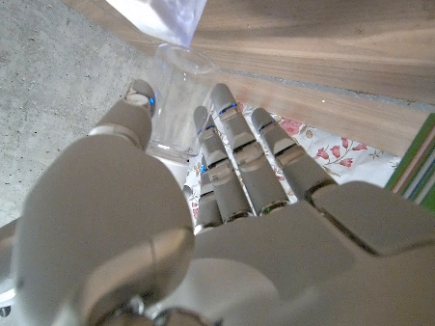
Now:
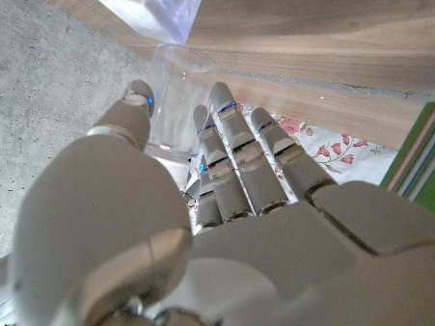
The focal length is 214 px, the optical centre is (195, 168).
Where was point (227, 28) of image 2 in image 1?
[231, 28]
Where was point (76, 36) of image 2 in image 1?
[77, 29]
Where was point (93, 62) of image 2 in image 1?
[93, 56]
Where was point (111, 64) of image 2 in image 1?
[111, 59]
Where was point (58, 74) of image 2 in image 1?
[57, 68]
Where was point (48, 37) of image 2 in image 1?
[48, 29]
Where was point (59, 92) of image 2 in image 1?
[58, 85]
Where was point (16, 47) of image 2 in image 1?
[16, 39]
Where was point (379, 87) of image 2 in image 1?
[382, 93]
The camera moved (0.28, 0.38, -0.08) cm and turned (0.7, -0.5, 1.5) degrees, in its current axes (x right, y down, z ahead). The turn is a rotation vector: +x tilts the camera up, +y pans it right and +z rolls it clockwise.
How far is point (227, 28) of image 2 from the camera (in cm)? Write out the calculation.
In image 1: (231, 28)
Lens distortion: small, but non-square pixels can throw off triangulation
Estimated depth ≈ 23.9 cm
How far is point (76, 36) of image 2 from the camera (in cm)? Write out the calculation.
In image 1: (77, 29)
Lens distortion: small, but non-square pixels can throw off triangulation
Estimated depth ≈ 59.9 cm
